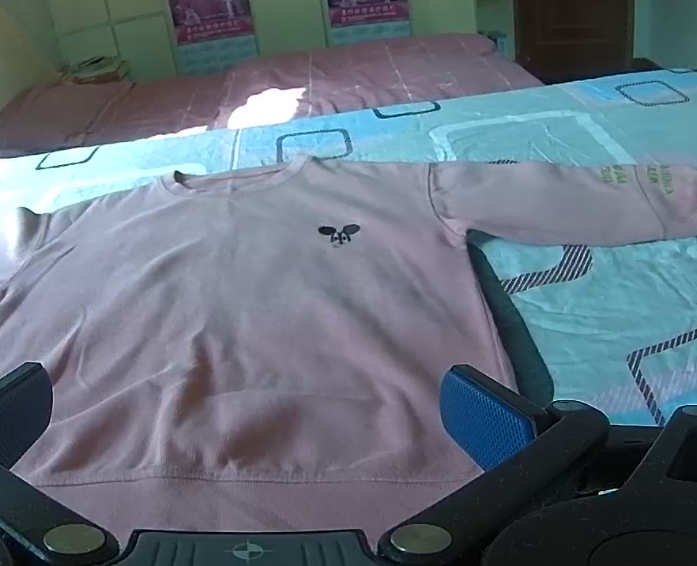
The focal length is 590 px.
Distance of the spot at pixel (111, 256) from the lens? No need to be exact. 0.6 m
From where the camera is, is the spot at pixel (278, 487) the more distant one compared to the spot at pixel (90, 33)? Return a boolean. false
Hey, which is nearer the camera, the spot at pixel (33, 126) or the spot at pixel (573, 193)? the spot at pixel (573, 193)
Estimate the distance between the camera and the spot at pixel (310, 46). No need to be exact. 2.7 m
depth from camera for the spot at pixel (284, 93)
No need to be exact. 1.7 m
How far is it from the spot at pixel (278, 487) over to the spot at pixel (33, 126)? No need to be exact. 1.9 m
